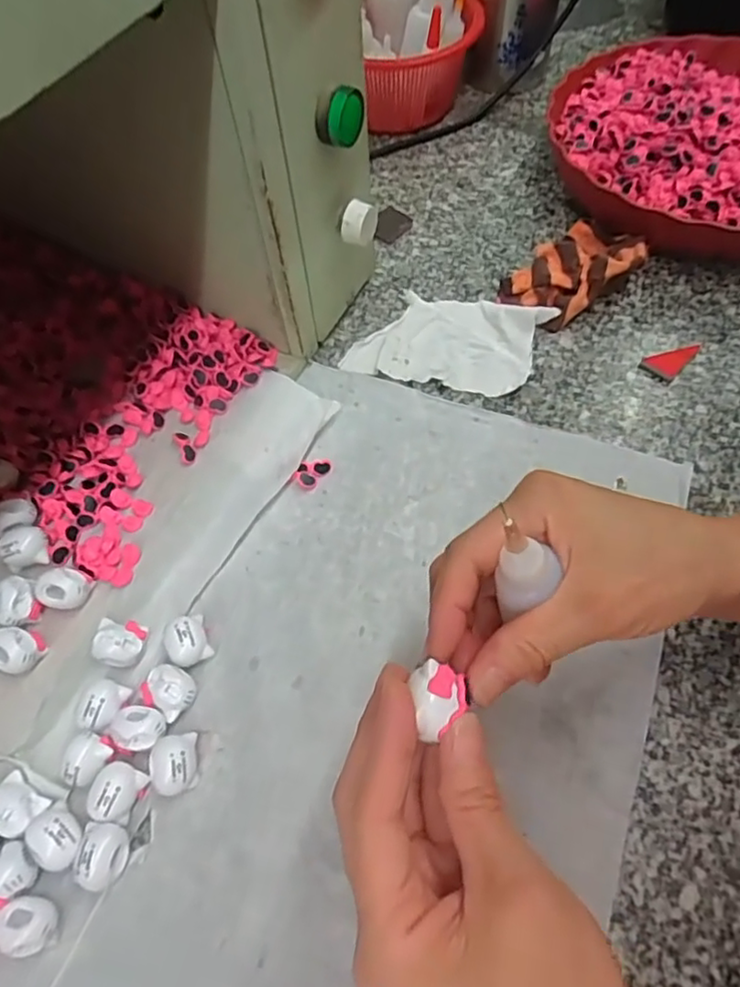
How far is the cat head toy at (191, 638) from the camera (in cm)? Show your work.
Edges: (178, 617), (194, 666)
Physical size ≈ 2.7 cm
Size in pixels = √((194 - 178)² + (666 - 617)²) = 52 px
Focal length ≈ 620 px
Distance from the camera = focal length · physical size / size in pixels = 620 · 2.7 / 52 = 32.2 cm
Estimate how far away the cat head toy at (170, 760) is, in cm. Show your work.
Edges: (172, 735), (172, 797)
Physical size ≈ 3.0 cm
Size in pixels = 797 - 735 = 62 px
Distance from the camera = focal length · physical size / size in pixels = 620 · 3.0 / 62 = 30.0 cm
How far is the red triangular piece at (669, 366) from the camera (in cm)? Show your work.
Edges: (639, 364), (700, 349)
Physical size ≈ 4.2 cm
Size in pixels = √((700 - 639)² + (364 - 349)²) = 63 px
Distance from the camera = focal length · physical size / size in pixels = 620 · 4.2 / 63 = 41.3 cm
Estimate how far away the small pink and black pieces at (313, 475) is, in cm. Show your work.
Edges: (294, 472), (329, 472)
Physical size ≈ 2.2 cm
Size in pixels = 329 - 294 = 35 px
Distance from the camera = focal length · physical size / size in pixels = 620 · 2.2 / 35 = 39.0 cm
